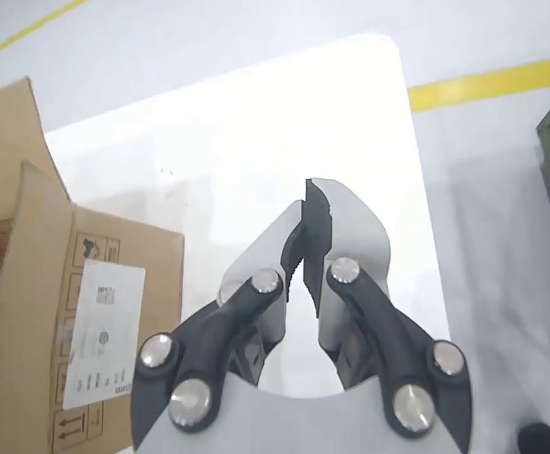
For this image, determine the depth of the box seen at 17,270. Report lengths in centimeters. Roughly is fine.
=> ~23 cm
What's the camera depth reading for the spot at 425,297? Report lengths in centimeters. Roughly is fine.
=> ~29 cm
Judging by depth only, is the spot at 342,85 nearer to the viewer than the spot at 356,281? Write 1 for yes and 0 for no.
=> 0
Camera distance of the spot at 72,308? Report lengths in centimeters. Roughly is fine.
=> ~29 cm
How distant is the box seen at 17,270 from the spot at 86,146? Report lengths in centimeters. Roughly is fine.
=> ~42 cm
Given the spot at 86,146 and the spot at 194,120, return the one farther from the camera.
=> The spot at 86,146
Could you estimate how far the spot at 52,272 is from the camera? Report lengths in centimeters. Roughly is fine.
=> ~27 cm
